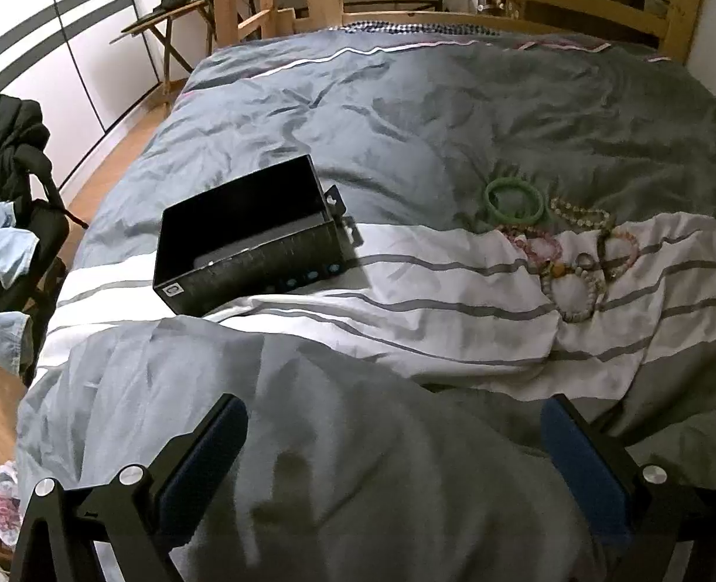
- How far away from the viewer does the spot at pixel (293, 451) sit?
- 134 mm
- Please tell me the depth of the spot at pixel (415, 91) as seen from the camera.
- 521 mm
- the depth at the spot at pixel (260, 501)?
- 115 mm
